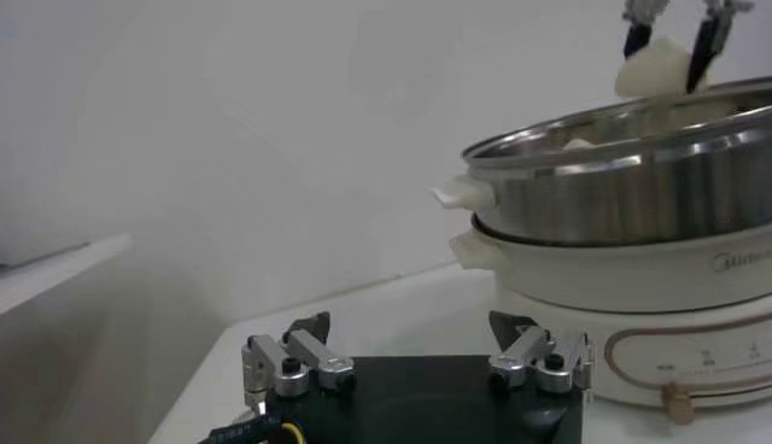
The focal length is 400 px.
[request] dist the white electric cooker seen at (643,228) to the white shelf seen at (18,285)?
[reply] about 597 mm
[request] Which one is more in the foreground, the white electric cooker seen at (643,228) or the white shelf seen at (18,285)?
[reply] the white electric cooker
